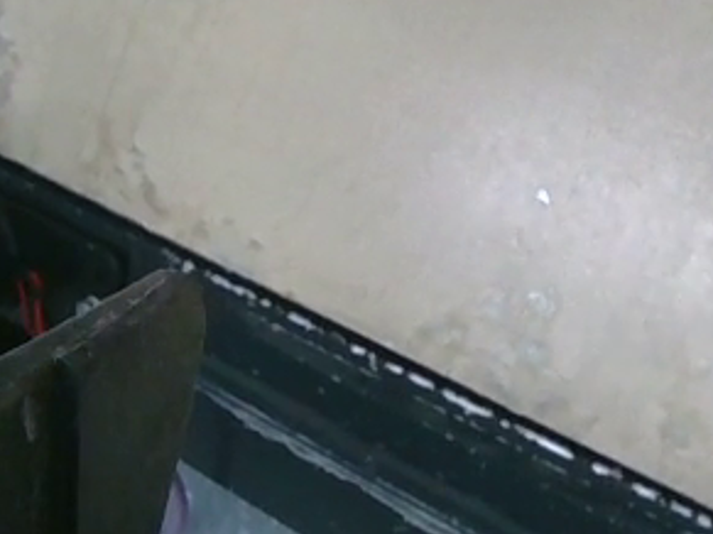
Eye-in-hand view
### How far does pixel (652, 219) lie from the point of view of this shot?
39.8 centimeters.

### How far does pixel (689, 515) lie from the point of view of this shot?
41.7 centimeters.

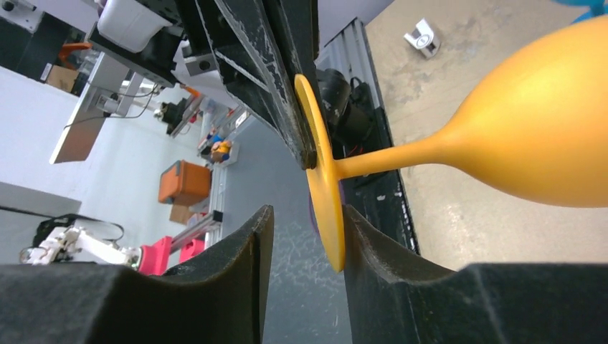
### How far does pixel (387, 241) lie from the point of view of this shot?
9.6 centimeters.

### How far does pixel (94, 122) lie from the point of view of this shot?
101.8 centimeters.

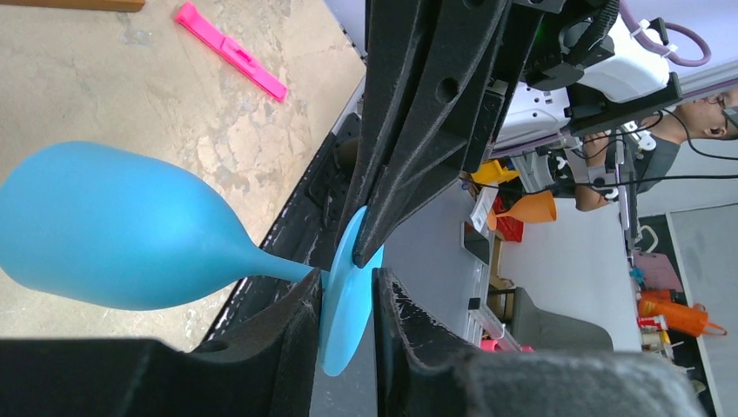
### How far does pixel (589, 345) lie from the point of view of this shot?
211.8 centimeters.

### How far does pixel (706, 376) lie from the point of view of this shot?
203.0 centimeters.

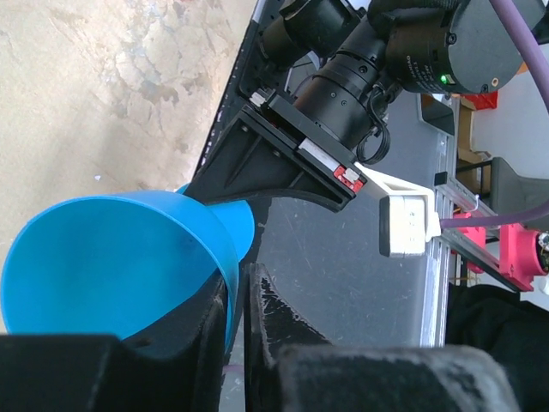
### How far does pixel (403, 296) lie from the point of view of this shot?
66.7 centimeters.

### How far does pixel (438, 274) lie from the point of view of this shot?
73.8 centimeters.

